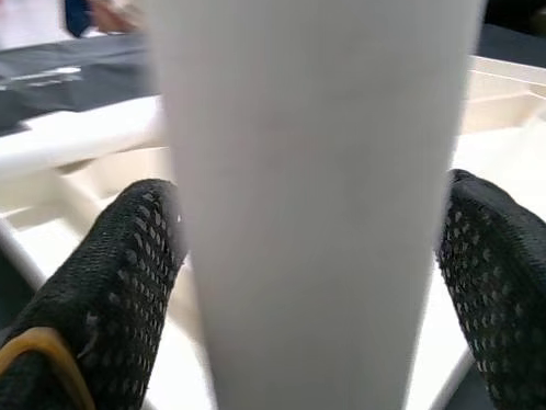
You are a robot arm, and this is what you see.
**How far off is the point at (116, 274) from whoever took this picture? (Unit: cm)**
6.5 centimeters

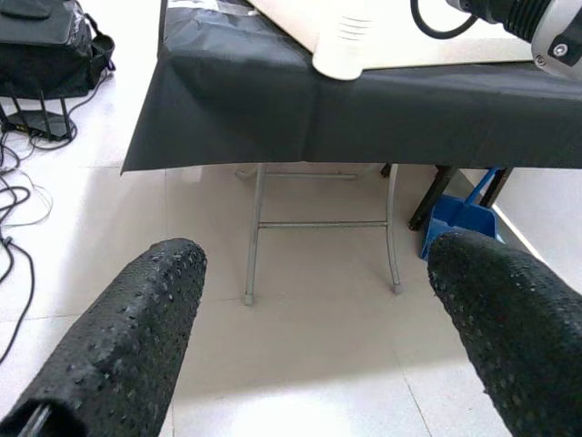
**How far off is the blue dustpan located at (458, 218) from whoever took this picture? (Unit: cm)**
133.8 centimeters

